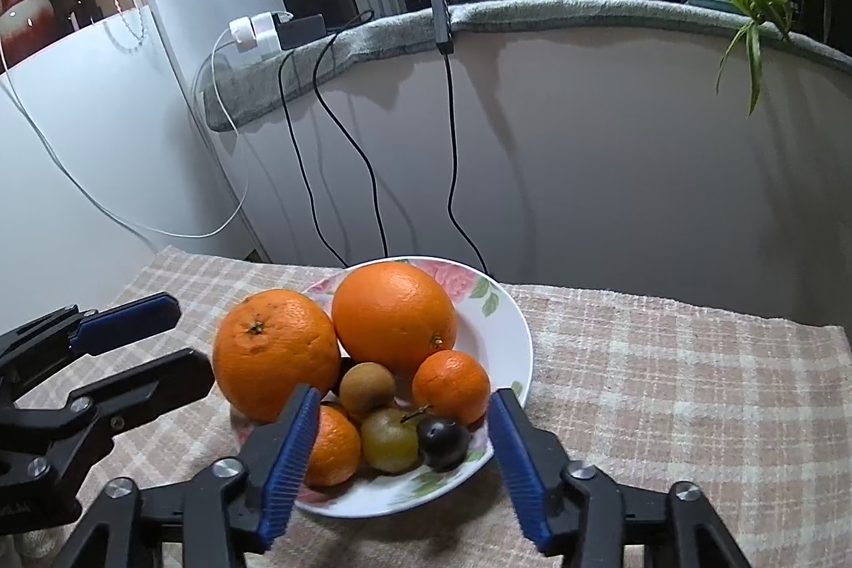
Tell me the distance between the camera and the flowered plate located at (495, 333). Seen from the camera, the flowered plate located at (495, 333) lies at a depth of 21.3 centimetres.
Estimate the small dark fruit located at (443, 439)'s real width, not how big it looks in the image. To fit around the small dark fruit located at (443, 439), the fingers should spread 2.1 centimetres.
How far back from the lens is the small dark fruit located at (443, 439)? The small dark fruit located at (443, 439) lies at roughly 15.2 centimetres from the camera.
